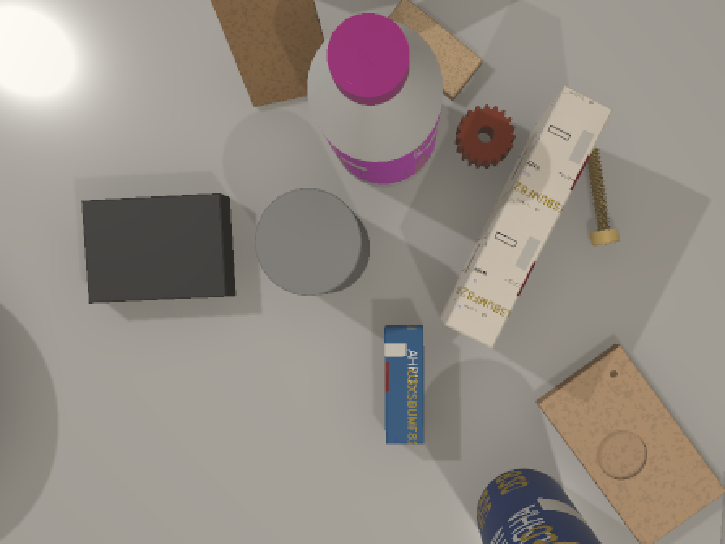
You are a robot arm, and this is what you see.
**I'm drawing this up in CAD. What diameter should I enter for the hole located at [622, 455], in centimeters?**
2.8

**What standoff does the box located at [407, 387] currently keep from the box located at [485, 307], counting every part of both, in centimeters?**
1.0

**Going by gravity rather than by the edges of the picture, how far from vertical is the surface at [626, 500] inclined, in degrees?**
90

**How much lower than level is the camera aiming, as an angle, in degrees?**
86

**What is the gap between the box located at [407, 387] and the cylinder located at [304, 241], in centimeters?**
3.0

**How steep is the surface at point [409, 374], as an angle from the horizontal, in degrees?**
0

